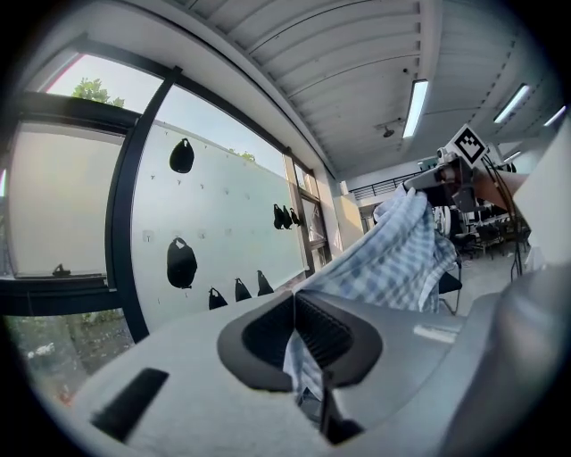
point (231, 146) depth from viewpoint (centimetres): 103
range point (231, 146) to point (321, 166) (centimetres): 201
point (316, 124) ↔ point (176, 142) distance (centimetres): 196
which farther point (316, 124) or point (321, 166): point (321, 166)
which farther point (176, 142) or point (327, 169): point (327, 169)
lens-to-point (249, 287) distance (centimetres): 90
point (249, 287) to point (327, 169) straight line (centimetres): 299
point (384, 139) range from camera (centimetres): 220
